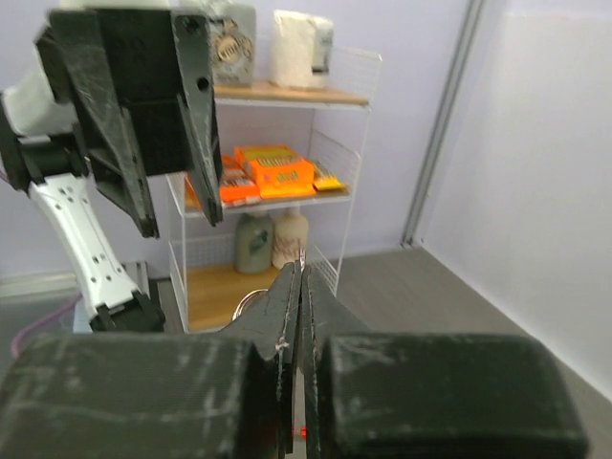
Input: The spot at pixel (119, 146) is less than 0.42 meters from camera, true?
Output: yes
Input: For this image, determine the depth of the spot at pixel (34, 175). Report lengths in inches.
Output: roughly 18.8 inches
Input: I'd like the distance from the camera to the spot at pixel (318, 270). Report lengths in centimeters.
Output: roughly 84.4 centimeters
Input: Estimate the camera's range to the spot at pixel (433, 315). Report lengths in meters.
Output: roughly 0.802 meters
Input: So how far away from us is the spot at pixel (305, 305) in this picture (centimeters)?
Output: roughly 10.1 centimeters
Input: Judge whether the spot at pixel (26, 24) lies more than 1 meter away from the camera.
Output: no
